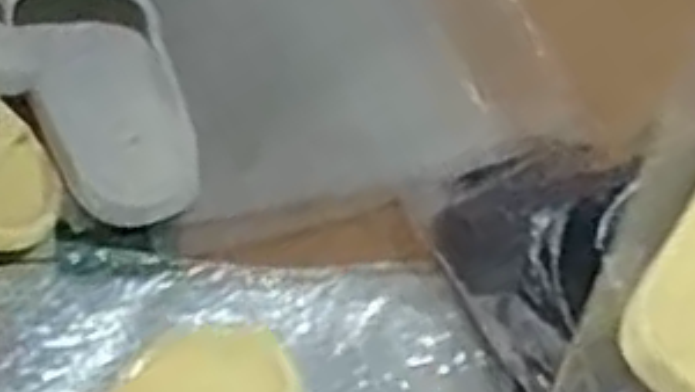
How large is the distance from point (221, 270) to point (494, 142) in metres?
0.190

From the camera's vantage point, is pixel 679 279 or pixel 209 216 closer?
pixel 679 279

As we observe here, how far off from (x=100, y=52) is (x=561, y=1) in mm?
373

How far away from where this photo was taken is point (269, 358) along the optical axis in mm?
626

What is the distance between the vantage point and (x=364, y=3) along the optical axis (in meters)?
0.892

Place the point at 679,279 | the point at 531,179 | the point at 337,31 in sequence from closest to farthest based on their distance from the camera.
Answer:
the point at 679,279
the point at 531,179
the point at 337,31

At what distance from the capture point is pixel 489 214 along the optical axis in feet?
2.538

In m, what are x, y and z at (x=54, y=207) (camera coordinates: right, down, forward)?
(-0.178, 0.008, 0.786)

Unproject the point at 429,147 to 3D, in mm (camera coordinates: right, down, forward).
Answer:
(52, -31, 840)

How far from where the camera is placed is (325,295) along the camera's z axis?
79.1cm

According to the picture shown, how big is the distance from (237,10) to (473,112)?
0.585 feet

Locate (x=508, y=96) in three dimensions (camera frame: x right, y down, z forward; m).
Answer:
(0.102, -0.064, 0.851)

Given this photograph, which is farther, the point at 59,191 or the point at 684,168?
the point at 59,191

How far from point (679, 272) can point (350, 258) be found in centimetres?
21.9

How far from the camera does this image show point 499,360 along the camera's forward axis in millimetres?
745

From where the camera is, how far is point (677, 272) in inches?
25.79

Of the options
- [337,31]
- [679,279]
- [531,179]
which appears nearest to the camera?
[679,279]

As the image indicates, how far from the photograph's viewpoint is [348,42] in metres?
0.879

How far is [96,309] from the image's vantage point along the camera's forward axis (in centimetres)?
75.2

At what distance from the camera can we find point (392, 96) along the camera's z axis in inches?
33.71

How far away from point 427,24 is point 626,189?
0.228 m

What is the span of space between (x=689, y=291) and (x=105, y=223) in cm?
33.9
